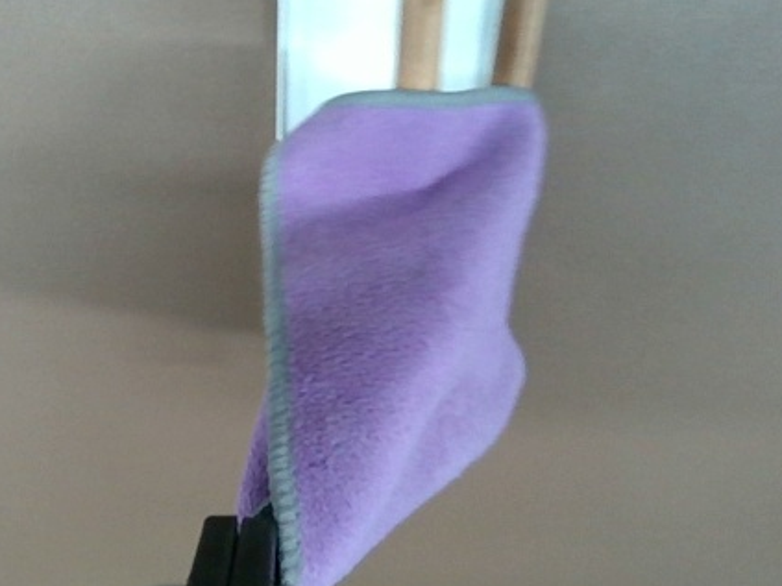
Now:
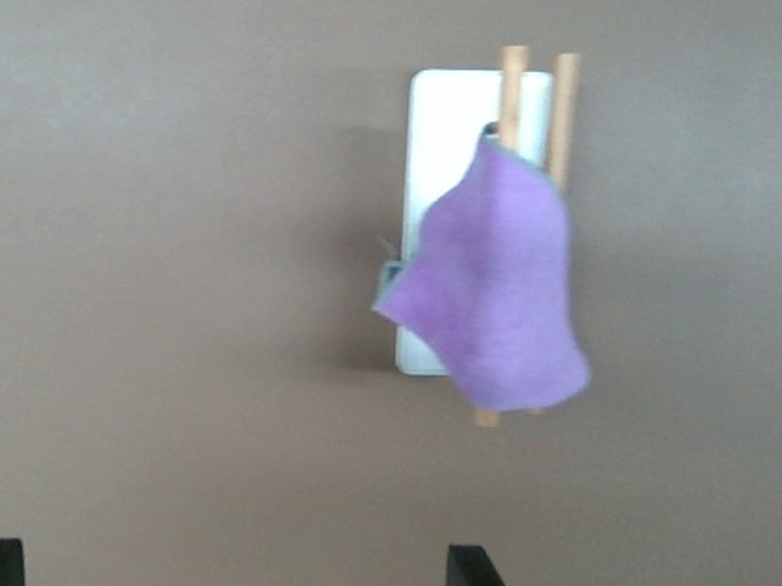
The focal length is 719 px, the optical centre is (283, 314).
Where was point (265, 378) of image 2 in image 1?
[85, 358]
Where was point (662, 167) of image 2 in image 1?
[689, 34]
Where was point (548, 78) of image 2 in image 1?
out of view
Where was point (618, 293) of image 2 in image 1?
[598, 228]
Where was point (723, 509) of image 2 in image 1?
[699, 487]
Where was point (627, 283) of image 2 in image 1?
[613, 215]
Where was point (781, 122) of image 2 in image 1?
out of view
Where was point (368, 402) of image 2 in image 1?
[237, 383]
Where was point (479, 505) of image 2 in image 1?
hidden
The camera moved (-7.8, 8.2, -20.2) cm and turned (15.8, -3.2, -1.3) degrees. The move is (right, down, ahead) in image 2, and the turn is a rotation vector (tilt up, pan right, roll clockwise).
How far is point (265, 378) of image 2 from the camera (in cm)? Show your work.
In image 1: (85, 358)
Lens distortion: small
Corrected for the turn = (85, 358) rotated by (-15.8, 3.2, 1.3) degrees = (115, 559)
Shift in y = 559 - 378 = 181 px
Pixels from centre = 559 - 314 = 245 px
Depth = (focal length · move down - pixels from centre · move ahead) / shift = (719 · 8.2 - 245 · (-20.2)) / 181 = (5895.8 - (-4949)) / 181 = 10844.8 / 181 = 59.9 cm
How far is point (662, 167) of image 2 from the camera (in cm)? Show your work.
In image 1: (689, 34)
Lens distortion: small
Corrected for the turn = (689, 34) rotated by (-15.8, 3.2, 1.3) degrees = (719, 249)
Shift in y = 249 - 167 = 82 px
Pixels from centre = 249 - 314 = -65 px
Depth = (focal length · move down - pixels from centre · move ahead) / shift = (719 · 8.2 - (-65) · (-20.2)) / 82 = (5895.8 - 1313) / 82 = 4582.8 / 82 = 55.9 cm
